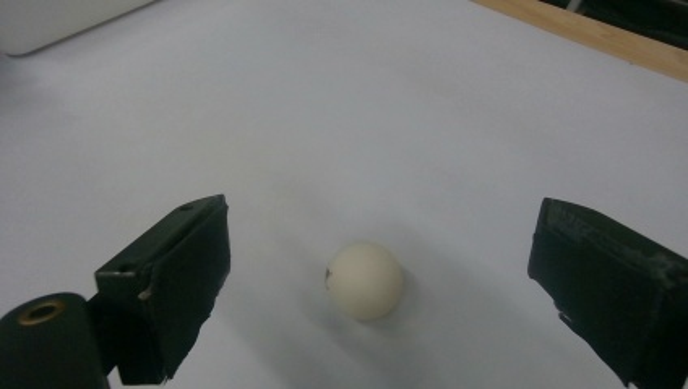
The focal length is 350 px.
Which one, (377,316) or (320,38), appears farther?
(320,38)

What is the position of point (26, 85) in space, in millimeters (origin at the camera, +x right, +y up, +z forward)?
(-269, 93, 298)

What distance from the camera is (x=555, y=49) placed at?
13.43 inches

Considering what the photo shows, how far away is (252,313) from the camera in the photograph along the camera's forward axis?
7.65 inches

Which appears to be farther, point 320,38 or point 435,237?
point 320,38

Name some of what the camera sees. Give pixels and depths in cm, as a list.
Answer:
- small off-white ball (365, 281): 17.0 cm

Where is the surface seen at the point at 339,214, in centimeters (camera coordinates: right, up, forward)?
(-0.2, -1.4, 23.1)

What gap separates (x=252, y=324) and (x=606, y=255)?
6.67 inches

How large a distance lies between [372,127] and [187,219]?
8.47 inches

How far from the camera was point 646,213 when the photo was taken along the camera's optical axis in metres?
0.235

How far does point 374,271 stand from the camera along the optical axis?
0.172 meters

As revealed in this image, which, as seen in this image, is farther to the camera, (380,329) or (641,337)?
(380,329)

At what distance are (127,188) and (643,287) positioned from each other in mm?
269

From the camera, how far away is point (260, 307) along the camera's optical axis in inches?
7.74

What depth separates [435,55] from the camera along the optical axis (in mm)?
331

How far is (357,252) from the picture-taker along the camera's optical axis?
180mm

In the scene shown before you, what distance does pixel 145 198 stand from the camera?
23.6cm

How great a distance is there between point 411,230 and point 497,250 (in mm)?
54
